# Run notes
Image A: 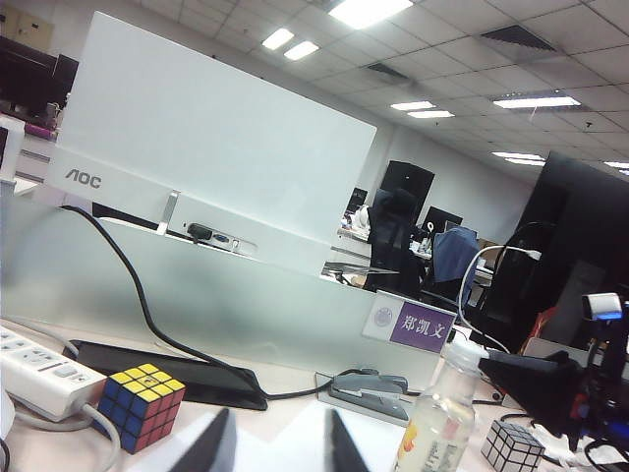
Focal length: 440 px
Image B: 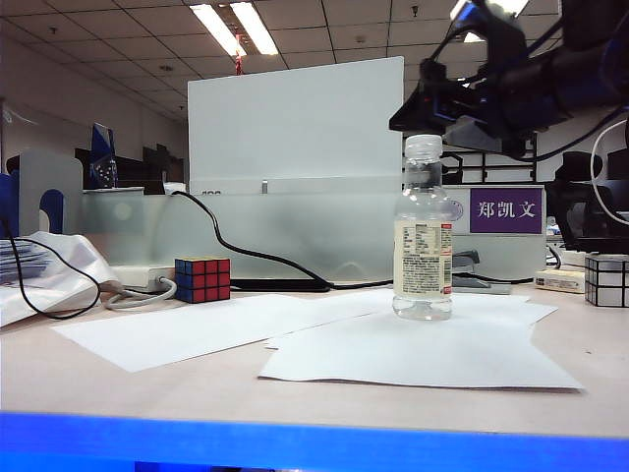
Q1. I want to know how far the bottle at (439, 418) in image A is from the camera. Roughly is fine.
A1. 0.5m.

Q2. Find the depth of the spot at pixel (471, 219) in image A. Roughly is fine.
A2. 6.3m.

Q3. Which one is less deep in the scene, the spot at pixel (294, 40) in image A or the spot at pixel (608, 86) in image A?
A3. The spot at pixel (608, 86) in image A.

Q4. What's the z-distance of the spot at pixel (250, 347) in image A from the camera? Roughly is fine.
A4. 0.7m.

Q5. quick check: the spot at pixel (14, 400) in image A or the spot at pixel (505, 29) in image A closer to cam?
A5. The spot at pixel (14, 400) in image A.

